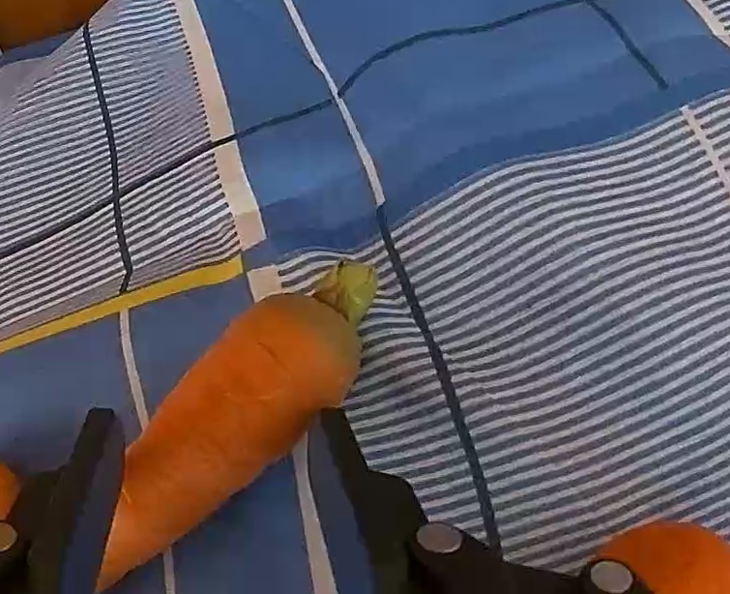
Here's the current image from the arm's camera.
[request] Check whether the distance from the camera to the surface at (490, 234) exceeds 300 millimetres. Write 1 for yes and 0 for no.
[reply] 0
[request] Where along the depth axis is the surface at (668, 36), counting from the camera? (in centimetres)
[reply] Roughly 15 centimetres from the viewpoint.
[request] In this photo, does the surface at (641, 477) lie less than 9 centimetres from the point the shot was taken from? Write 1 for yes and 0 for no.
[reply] 0
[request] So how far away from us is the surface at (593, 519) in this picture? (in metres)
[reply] Depth: 0.11 metres.
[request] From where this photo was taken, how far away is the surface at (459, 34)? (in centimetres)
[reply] Roughly 17 centimetres.
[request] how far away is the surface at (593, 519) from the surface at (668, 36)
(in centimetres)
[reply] About 14 centimetres, straight-line.
